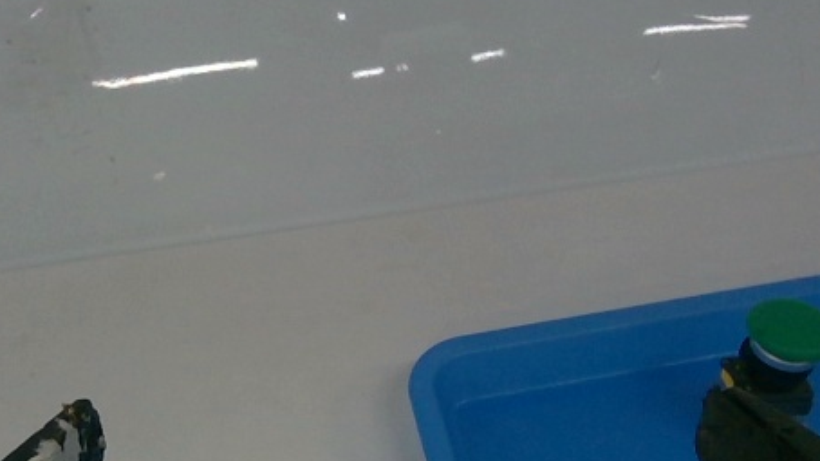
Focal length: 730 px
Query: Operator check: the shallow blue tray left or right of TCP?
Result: right
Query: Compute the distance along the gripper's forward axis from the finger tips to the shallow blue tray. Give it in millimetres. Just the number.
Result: 212
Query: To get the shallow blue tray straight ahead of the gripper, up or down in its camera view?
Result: down
